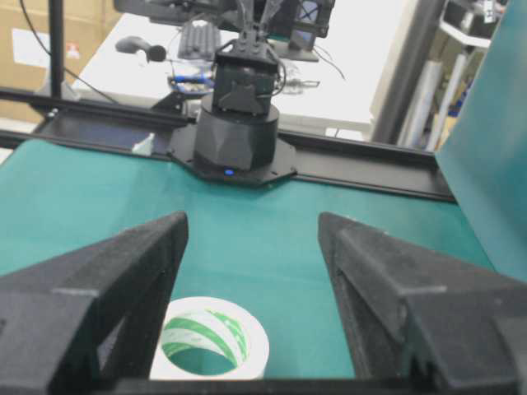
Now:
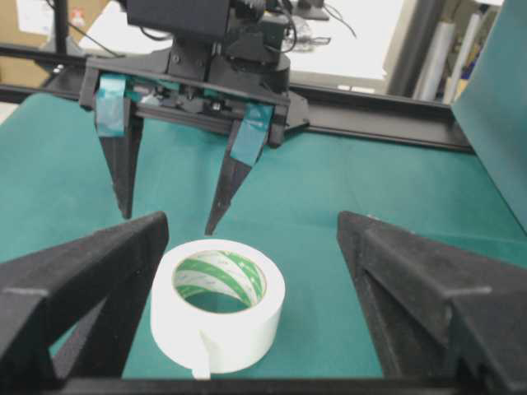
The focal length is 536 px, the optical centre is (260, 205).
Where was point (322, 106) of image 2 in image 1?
[309, 153]
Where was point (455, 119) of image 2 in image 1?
[439, 167]
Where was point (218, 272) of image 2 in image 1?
[205, 330]
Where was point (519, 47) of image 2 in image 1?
[497, 103]
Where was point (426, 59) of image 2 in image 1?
[414, 97]
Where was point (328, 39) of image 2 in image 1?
[318, 82]
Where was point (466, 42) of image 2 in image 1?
[453, 81]
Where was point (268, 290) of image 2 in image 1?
[252, 350]
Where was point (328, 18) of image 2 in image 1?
[317, 60]
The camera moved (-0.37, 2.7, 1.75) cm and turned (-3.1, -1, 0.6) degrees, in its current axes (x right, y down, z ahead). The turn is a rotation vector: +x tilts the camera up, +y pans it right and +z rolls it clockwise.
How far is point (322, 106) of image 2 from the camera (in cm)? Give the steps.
In image 1: (309, 153)
Lens distortion: small
With the camera's turn undone = (309, 153) rotated by (3.1, 1, -0.6) degrees = (318, 123)
Disparity in y = 123 − 106 = 17 px
Pixels from centre = 123 − 205 = -82 px
Depth = (focal length × move down − pixels from centre × move ahead) / disparity = (536 × 2.7 − (-82) × 1.75) / 17 = (1447.2 − (-143.5)) / 17 = 1590.7 / 17 = 93.6 cm
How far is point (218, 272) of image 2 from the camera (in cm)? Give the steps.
In image 1: (205, 330)
Lens distortion: small
With the camera's turn undone = (205, 330) rotated by (3.1, 1, -0.6) degrees = (216, 300)
Disparity in y = 300 − 272 = 28 px
Pixels from centre = 300 − 205 = 95 px
Depth = (focal length × move down − pixels from centre × move ahead) / disparity = (536 × 2.7 − 95 × 1.75) / 28 = (1447.2 − 166.25) / 28 = 1280.95 / 28 = 45.7 cm
